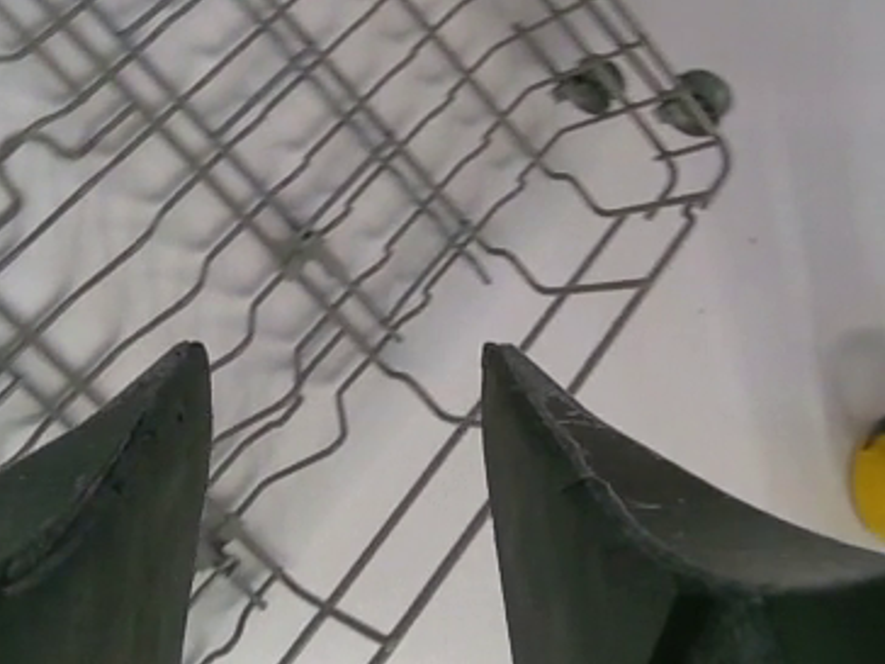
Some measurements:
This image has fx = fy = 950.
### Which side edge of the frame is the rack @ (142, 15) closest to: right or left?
left

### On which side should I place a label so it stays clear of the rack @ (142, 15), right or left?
right

